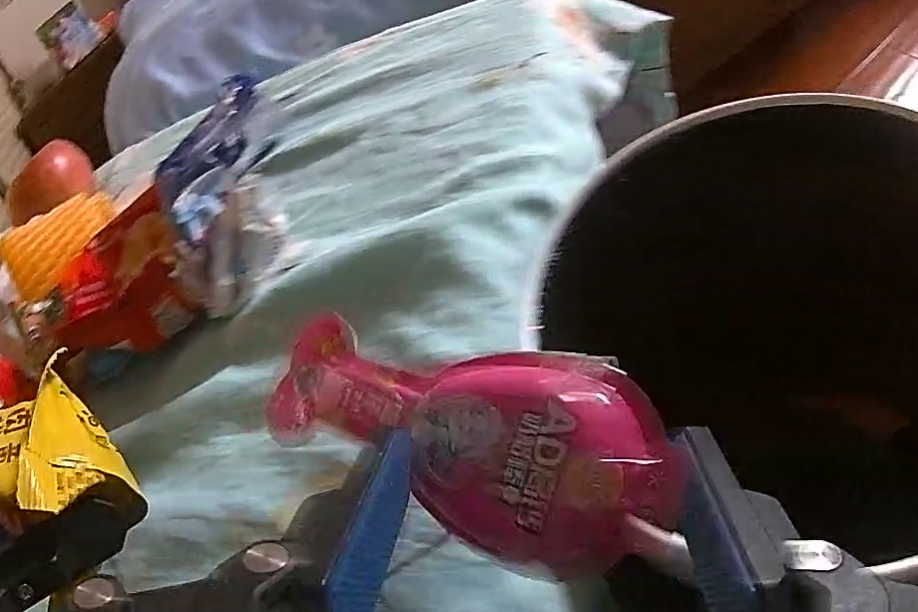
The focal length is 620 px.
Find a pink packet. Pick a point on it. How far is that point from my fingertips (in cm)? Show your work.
Where the fingertips would meet: pixel (540, 451), depth ~ 12.9 cm
Pink packet: pixel (524, 464), depth ~ 11.0 cm
Ahead = object depth - fingertip depth = 11.0 - 12.9 = -1.9 cm
Right of the fingertips ~ -0.3 cm
Down from the fingertips ~ -0.3 cm
Distance = sqrt(ahead**2 + right**2 + down**2) = sqrt((-1.9)**2 + (-0.3)**2 + (-0.3)**2) = 1.9 cm
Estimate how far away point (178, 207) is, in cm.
23.7
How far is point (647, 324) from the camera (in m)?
0.271
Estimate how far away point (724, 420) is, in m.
0.307
